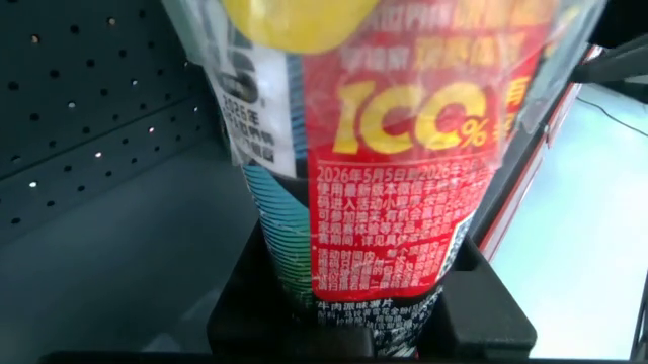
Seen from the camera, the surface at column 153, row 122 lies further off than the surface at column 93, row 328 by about 0.085 m.
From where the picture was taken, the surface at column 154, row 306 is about 0.245 m away.
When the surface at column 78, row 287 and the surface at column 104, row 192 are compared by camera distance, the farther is the surface at column 104, row 192.
